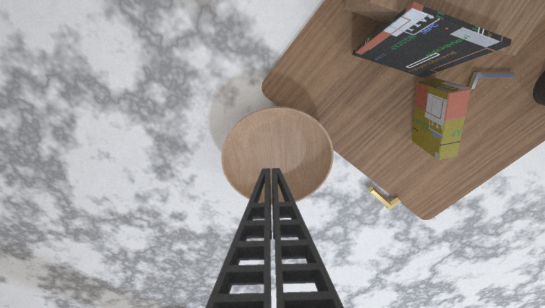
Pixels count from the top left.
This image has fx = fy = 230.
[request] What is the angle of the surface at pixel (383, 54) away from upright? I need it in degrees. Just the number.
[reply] 27
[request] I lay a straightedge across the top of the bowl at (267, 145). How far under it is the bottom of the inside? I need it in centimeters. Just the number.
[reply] 3
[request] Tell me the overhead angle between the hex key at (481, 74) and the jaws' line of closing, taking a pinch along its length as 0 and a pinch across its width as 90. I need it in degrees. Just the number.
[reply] 1
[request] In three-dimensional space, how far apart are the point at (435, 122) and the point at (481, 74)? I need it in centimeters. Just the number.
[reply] 7
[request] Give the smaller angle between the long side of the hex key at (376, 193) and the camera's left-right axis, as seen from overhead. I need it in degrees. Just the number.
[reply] 42
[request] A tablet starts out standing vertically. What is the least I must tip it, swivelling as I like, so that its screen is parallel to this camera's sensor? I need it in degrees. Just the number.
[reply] 62
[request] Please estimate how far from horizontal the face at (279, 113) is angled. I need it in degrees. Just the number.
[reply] 40
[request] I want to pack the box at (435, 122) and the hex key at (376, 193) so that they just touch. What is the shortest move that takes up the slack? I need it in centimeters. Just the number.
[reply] 7
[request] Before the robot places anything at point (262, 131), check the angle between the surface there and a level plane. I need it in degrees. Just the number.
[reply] 0
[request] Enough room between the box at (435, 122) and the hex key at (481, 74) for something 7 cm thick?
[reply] No.
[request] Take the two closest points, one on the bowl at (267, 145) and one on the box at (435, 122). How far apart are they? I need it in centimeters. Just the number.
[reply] 10
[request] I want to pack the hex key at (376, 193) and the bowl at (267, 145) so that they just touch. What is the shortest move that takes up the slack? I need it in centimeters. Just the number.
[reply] 8
